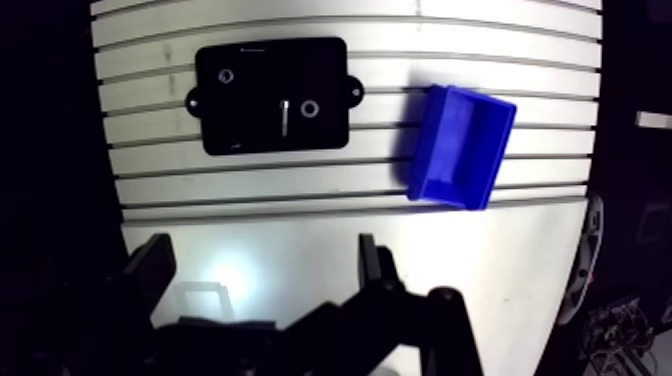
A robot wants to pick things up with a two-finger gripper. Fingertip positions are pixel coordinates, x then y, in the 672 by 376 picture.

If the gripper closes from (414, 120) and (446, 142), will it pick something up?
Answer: Yes

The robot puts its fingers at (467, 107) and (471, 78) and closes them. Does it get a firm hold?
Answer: Yes

